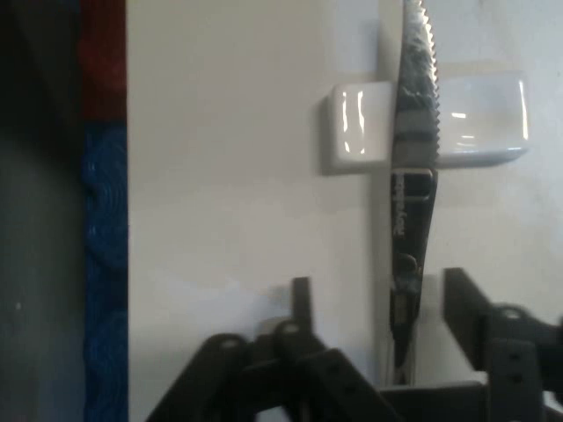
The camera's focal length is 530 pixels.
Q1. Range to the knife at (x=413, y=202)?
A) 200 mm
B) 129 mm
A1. A

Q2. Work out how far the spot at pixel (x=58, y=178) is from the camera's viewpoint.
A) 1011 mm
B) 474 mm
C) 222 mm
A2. B

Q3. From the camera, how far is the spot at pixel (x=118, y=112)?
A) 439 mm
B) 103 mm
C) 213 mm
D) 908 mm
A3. A

